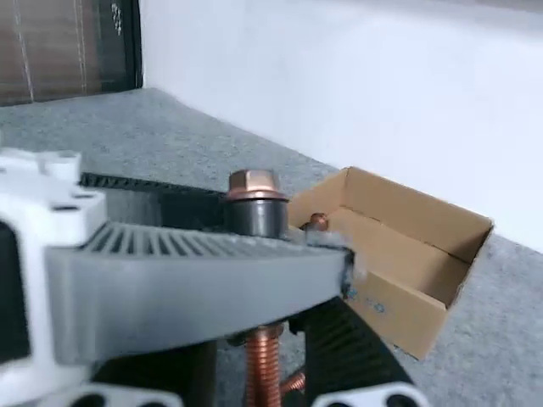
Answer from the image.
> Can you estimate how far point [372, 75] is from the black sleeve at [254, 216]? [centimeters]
40.2 cm
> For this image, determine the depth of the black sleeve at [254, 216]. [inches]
4.3 in
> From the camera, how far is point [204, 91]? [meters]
0.641 m
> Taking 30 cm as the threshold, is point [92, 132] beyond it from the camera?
yep
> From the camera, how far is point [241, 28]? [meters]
0.553 m
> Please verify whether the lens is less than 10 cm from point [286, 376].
nope
